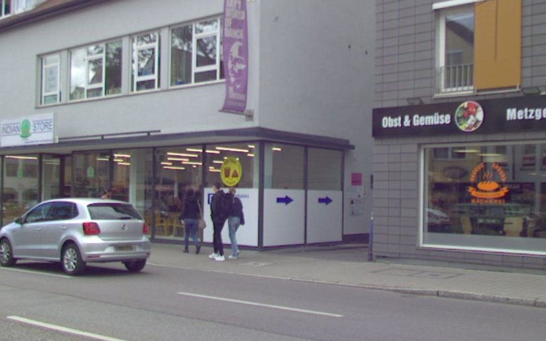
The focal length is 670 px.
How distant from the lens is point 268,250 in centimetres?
1774

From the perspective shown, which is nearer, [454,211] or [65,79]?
[454,211]

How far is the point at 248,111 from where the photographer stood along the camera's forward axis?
18.2m

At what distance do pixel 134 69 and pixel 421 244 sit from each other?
11.3 meters

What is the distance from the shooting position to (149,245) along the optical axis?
11801mm

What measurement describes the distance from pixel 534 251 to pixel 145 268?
770 cm

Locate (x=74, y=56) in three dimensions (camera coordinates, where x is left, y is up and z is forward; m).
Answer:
(7.18, 4.02, 24.16)

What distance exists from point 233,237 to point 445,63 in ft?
20.7

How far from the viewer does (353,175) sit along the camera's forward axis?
21.5 meters

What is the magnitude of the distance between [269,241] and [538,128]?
7.85 m

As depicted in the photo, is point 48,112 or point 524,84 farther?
point 48,112

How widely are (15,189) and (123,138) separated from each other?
12729 millimetres

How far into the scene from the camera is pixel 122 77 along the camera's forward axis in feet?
71.6

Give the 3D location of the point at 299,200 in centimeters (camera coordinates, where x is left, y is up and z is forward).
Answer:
(-77, -86, 1941)

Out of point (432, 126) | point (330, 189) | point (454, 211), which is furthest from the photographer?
point (330, 189)

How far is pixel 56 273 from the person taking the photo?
1234cm

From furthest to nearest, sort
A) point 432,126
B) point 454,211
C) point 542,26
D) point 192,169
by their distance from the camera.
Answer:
point 192,169
point 454,211
point 432,126
point 542,26

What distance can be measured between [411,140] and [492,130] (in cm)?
181

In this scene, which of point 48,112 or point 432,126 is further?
point 48,112

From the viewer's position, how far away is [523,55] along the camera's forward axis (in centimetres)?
1332

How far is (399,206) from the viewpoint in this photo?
15.0m

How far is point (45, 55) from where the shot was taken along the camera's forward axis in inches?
983

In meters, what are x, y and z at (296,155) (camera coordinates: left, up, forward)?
(-0.79, 0.49, 22.44)
